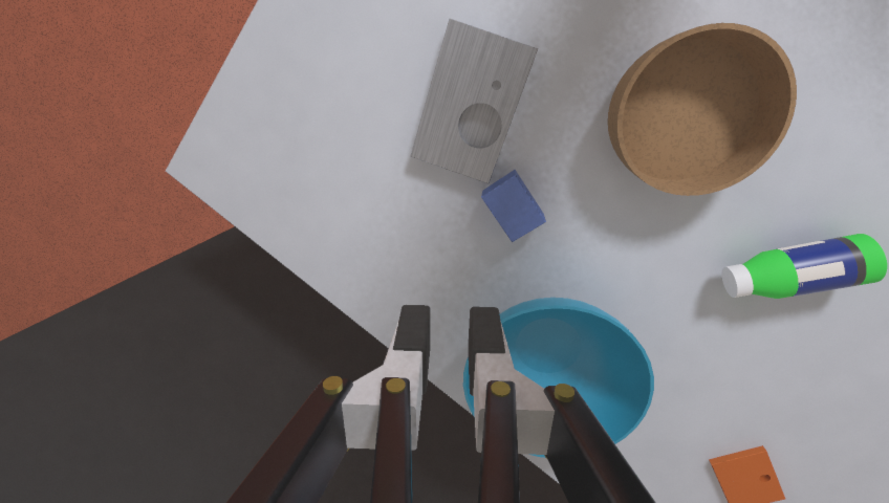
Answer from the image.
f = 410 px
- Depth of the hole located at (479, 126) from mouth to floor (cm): 1.4 cm
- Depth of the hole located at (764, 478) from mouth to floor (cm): 0.7 cm
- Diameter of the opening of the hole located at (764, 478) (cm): 1.2 cm
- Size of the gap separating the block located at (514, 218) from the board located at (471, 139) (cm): 0.4 cm
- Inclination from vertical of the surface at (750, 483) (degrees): 90 deg
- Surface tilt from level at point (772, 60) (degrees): 89 deg
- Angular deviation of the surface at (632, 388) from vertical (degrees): 19 deg
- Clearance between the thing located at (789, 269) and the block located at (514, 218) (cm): 17.8 cm
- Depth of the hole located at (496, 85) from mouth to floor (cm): 0.5 cm
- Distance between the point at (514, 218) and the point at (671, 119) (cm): 16.2 cm
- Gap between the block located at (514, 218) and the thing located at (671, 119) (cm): 8.3 cm
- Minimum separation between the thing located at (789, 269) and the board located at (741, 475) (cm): 21.0 cm
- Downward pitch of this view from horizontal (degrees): 68 deg
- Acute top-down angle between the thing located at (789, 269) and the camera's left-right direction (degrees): 16 deg
